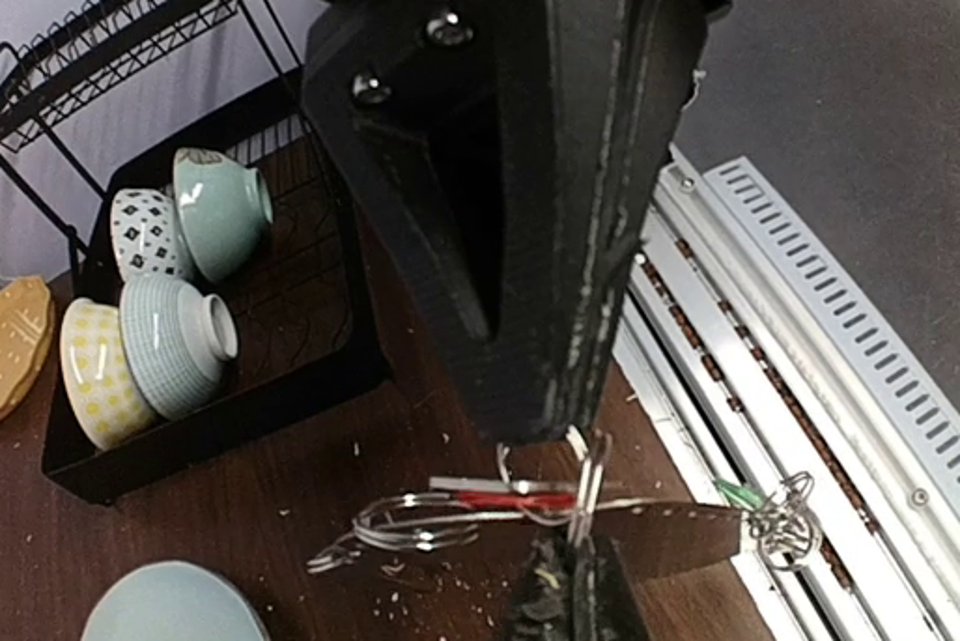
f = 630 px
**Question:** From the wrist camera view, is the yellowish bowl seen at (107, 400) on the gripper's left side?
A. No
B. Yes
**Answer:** B

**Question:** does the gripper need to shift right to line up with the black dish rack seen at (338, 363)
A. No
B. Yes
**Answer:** A

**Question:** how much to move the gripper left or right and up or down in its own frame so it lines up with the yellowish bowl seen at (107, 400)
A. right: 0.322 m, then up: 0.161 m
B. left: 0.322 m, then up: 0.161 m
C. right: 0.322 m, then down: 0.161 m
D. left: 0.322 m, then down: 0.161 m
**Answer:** D

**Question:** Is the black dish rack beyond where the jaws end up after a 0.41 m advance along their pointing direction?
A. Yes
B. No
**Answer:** B

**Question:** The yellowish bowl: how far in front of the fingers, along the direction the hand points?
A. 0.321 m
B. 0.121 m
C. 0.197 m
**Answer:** C

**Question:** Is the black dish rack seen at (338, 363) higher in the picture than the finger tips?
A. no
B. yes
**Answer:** B

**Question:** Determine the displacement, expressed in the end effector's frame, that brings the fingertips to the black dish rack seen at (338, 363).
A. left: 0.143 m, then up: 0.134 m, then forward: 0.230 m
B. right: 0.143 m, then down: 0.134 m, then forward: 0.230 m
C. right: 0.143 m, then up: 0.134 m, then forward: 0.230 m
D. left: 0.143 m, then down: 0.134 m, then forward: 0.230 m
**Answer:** D

